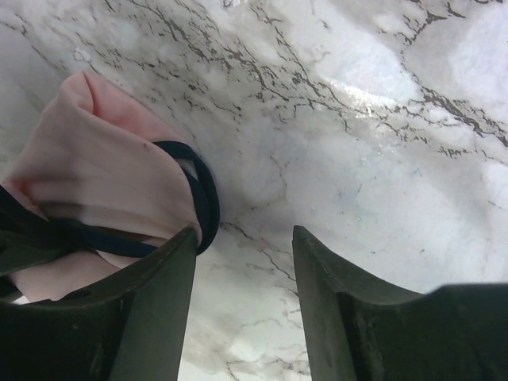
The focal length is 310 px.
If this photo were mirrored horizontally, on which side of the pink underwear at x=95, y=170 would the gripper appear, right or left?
left

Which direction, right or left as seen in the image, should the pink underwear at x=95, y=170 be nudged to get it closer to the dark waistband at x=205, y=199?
right

